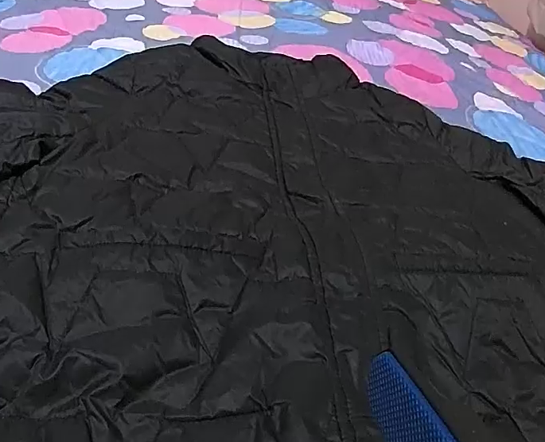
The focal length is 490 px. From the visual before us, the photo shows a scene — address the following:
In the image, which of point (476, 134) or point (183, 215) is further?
point (476, 134)

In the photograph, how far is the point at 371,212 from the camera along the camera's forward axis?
0.412m

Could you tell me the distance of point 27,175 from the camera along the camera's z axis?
354 mm

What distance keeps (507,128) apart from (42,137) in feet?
1.979

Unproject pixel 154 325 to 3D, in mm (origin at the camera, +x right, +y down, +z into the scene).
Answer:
(-65, 59, 265)

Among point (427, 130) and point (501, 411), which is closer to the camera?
point (501, 411)

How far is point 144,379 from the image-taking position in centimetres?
24.2

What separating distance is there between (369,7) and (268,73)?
55.7 cm

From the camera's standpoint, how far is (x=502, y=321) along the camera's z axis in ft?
1.097

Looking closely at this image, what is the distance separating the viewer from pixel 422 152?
0.515 metres

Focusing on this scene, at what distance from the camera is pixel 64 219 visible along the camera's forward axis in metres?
0.314

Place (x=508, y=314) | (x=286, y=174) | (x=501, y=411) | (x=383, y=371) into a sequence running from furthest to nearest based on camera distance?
(x=286, y=174), (x=508, y=314), (x=501, y=411), (x=383, y=371)

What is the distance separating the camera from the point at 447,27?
1.016 meters

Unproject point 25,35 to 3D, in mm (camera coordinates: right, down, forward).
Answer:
(-368, -292, 647)

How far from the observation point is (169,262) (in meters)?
0.300

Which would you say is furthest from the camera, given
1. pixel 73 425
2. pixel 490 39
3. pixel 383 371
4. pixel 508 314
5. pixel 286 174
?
pixel 490 39

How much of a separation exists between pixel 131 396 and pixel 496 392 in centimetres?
23.6

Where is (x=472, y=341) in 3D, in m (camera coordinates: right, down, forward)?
(0.144, 0.083, 0.320)

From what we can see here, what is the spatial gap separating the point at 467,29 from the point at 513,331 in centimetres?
94.0

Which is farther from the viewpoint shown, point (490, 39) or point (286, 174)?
point (490, 39)

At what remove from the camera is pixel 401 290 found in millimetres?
335

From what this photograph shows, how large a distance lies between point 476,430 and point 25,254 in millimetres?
283

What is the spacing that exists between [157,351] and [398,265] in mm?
188
